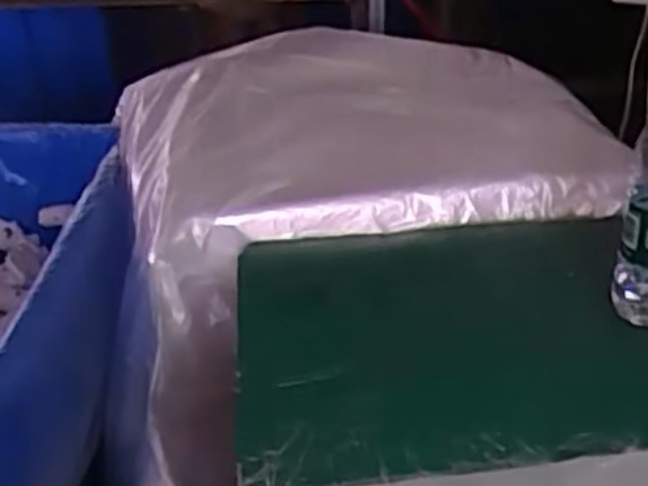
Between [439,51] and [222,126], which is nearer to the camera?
[222,126]

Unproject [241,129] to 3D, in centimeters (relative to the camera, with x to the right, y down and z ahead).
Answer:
(-10.2, -14.0, 106.8)

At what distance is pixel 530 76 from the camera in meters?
1.282

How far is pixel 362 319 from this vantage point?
88.0 centimetres

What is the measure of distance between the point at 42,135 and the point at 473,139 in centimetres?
61.0

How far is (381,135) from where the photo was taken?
42.38 inches

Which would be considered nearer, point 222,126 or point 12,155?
point 222,126

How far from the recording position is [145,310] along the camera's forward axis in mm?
920

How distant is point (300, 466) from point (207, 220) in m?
0.362

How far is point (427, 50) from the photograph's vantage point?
4.173 ft

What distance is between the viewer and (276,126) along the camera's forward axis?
3.486 ft

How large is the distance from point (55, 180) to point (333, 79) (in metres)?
0.429

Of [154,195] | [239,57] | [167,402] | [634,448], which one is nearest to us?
[634,448]

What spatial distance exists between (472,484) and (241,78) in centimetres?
69.4

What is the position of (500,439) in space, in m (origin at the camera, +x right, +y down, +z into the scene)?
(0.135, 0.151, 0.659)

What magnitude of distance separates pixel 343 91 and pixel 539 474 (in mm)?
695

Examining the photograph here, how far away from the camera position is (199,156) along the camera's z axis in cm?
105.6

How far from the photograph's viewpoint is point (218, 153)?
1.050m

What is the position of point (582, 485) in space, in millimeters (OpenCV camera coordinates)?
(187, 175, 619)

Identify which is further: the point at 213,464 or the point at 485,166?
the point at 485,166

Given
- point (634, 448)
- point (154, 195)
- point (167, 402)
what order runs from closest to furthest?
point (634, 448) < point (167, 402) < point (154, 195)

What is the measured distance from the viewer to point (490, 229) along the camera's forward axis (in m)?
0.961

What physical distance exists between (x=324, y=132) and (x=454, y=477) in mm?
539
